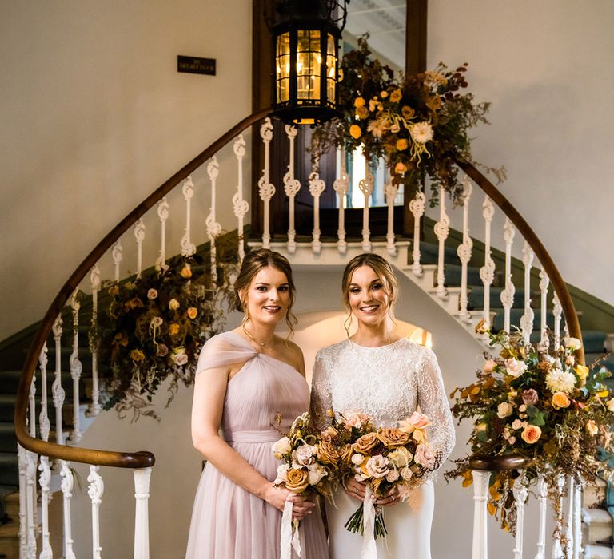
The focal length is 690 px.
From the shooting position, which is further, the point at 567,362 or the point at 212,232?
the point at 212,232

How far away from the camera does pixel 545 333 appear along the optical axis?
12.4 feet

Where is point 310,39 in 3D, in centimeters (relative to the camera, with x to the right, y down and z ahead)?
(2, -113, 322)

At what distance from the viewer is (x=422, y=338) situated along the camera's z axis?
5.17 meters

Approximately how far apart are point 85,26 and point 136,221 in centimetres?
216

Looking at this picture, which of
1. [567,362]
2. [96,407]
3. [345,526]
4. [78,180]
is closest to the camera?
[345,526]

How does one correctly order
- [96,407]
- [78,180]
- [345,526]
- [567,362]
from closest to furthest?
[345,526], [567,362], [96,407], [78,180]

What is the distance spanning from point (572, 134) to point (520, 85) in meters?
0.57

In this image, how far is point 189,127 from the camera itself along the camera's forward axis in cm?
577

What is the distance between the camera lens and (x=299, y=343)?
18.1 feet

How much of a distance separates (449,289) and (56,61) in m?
3.58

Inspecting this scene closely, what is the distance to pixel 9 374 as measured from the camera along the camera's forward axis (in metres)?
4.66

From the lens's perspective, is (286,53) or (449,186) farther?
(449,186)

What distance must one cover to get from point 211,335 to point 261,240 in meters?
0.77

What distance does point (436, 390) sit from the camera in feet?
8.52

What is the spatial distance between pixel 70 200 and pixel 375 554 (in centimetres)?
411

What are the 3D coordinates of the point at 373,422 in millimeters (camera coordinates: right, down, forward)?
(251, 537, 2588)

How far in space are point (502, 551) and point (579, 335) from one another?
2022mm

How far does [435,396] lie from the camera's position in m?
2.59

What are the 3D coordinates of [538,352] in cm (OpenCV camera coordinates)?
(107, 34, 319)

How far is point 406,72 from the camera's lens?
526 cm

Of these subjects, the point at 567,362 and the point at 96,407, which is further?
the point at 96,407

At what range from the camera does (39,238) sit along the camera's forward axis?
17.7 feet
